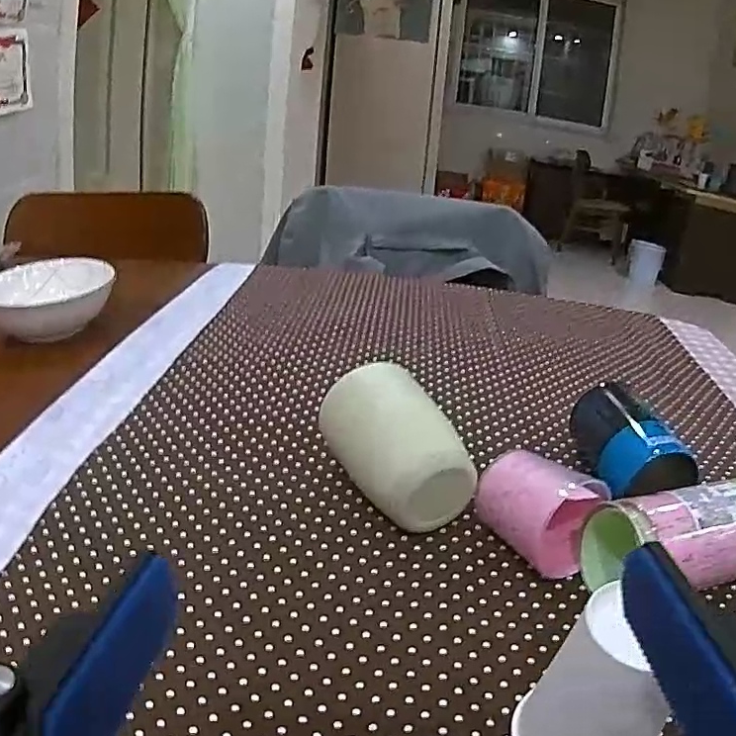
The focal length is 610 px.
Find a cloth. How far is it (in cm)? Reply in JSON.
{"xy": [338, 228], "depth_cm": 108.6}
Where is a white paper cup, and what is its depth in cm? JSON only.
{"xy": [382, 424], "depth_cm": 38.6}
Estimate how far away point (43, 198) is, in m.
1.00
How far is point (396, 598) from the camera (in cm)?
33.5
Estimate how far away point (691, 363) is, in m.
0.69
